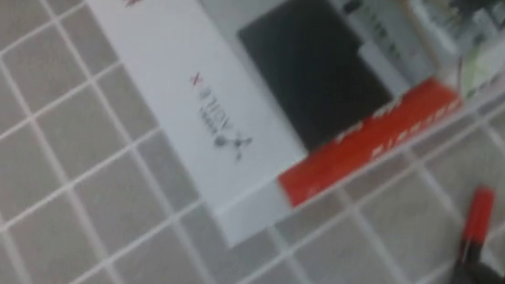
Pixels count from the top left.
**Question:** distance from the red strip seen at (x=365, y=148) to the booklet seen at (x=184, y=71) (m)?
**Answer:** 0.104 m

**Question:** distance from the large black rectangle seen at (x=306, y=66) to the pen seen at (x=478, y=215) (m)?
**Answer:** 0.113 m

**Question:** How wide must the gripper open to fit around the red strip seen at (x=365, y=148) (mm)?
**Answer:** 21 mm

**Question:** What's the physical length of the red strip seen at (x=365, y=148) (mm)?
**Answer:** 98 mm

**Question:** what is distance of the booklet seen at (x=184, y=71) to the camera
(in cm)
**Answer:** 29.1 cm

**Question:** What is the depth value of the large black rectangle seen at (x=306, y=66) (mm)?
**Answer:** 282 mm

